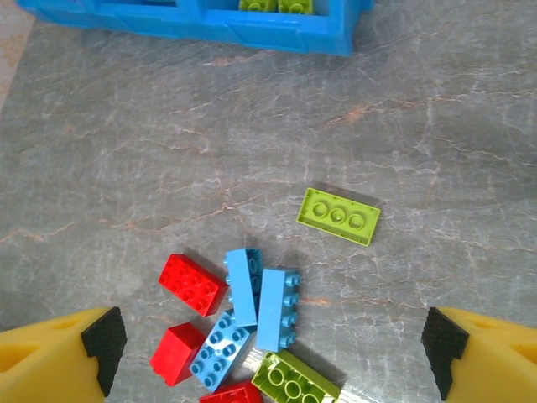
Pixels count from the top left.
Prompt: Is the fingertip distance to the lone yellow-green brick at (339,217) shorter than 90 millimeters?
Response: no

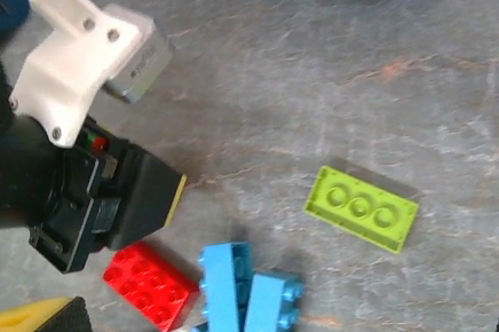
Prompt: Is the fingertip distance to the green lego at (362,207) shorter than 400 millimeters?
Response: yes

